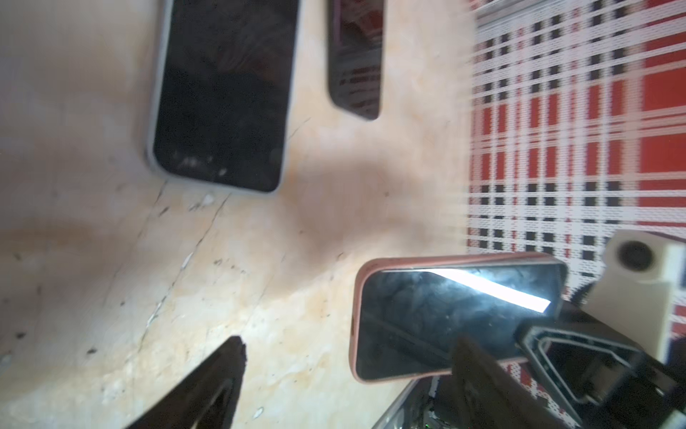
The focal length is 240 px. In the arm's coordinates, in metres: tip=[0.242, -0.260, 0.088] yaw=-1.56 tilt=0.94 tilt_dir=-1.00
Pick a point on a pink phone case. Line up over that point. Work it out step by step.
Pink phone case: at (358, 297)
Where the gripper would land: (235, 296)
Error right in the image ≈ 0.037 m
Error up in the image ≈ 0.005 m
Image right, in the arm's axes = (cos(yaw), sin(yaw)) = (cos(-1.56), sin(-1.56)) = (0.011, -1.000)
Image up, in the arm's axes = (-sin(yaw), cos(yaw)) = (1.000, 0.011)
Move = error right · image right + error up · image up = 0.037 · (0.011, -1.000) + 0.005 · (1.000, 0.011) = (0.005, -0.037) m
Target = tip + move = (0.242, -0.260) + (0.005, -0.037) = (0.247, -0.297) m
Distance to move = √(0.005² + (-0.037)²) = 0.037 m
Lined up before the move (within 0.02 m)? 0.037 ≥ 0.02, so no
